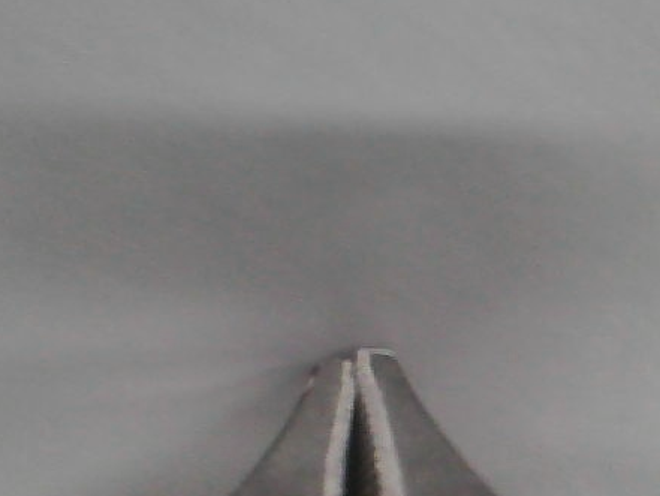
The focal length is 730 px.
The point at <44, 179> appears at a camera distance of 110 mm.
The distance between the lens and the point at <494, 466> is 132 mm.
When the point at <51, 8> and the point at <464, 393> are compared by camera distance, the farther is the point at <464, 393>.
From where the picture was taken, the point at <608, 230> is about 120 mm away.
